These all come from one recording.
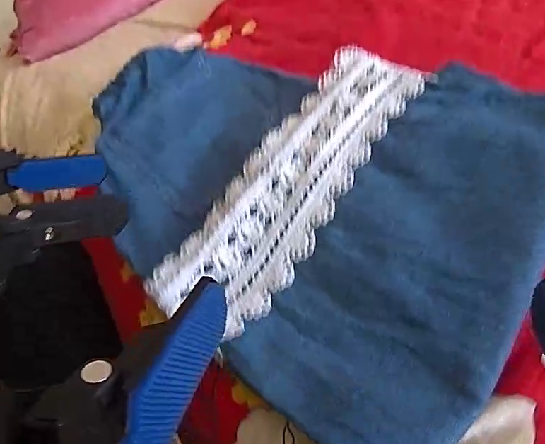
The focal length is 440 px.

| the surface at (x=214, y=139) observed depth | 303 millimetres. |
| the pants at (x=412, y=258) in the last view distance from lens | 189 millimetres. |
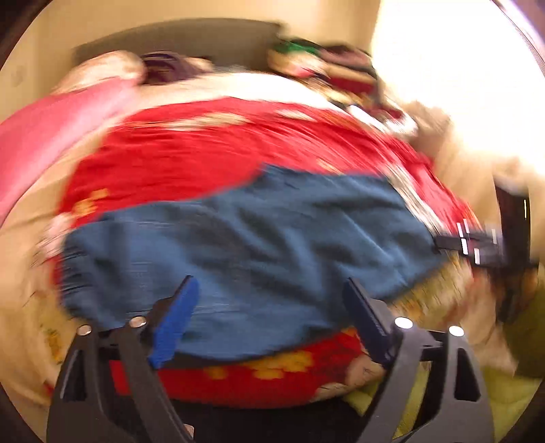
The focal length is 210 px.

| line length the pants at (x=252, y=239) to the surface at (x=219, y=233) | 35 millimetres. |
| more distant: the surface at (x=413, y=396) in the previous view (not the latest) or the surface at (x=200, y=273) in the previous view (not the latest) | The surface at (x=200, y=273) in the previous view (not the latest). |
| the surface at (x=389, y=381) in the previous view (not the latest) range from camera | 166 millimetres. |
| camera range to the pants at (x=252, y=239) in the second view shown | 214 millimetres. |
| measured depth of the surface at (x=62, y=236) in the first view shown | 175 millimetres. |
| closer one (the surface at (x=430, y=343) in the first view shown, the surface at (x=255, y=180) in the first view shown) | The surface at (x=430, y=343) in the first view shown. |
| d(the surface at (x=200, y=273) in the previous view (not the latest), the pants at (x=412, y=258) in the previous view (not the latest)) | 107 millimetres. |
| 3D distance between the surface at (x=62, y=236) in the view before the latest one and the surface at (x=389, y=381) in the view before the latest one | 149 millimetres. |
